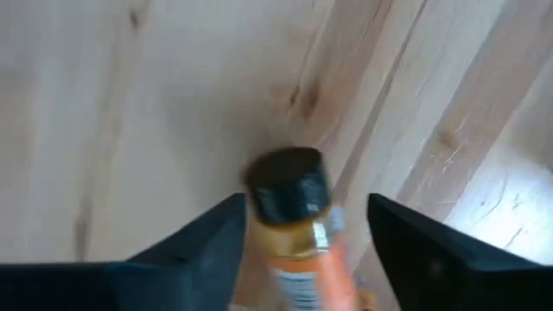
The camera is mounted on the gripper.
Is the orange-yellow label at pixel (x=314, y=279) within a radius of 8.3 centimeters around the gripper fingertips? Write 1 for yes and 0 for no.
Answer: 1
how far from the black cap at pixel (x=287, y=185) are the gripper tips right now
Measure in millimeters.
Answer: About 14 millimeters.
